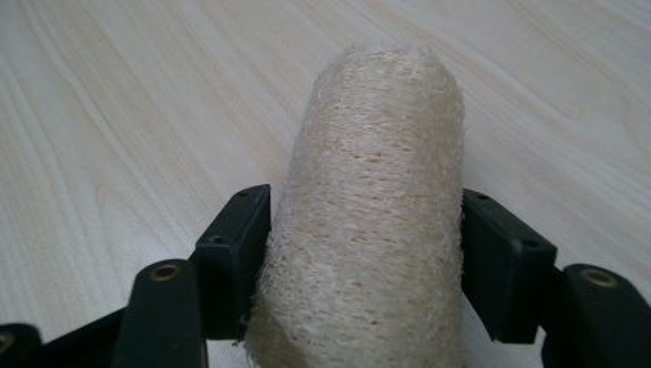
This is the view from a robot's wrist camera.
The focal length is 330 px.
Is point <525, 101> farther from the camera than the loofah at <369, 230>, or is it the other way around?

Point <525, 101>.

What is the distance between the camera and point <51, 98> in cm? A rough figure will do.

15 cm.

Please determine how far apart the loofah at <369, 230> and point <112, 181> are. (in cm) A rough figure will do.

12 cm.

distance from point <126, 218> to point <240, 95> in cm? A rough figure will do.

7 cm.

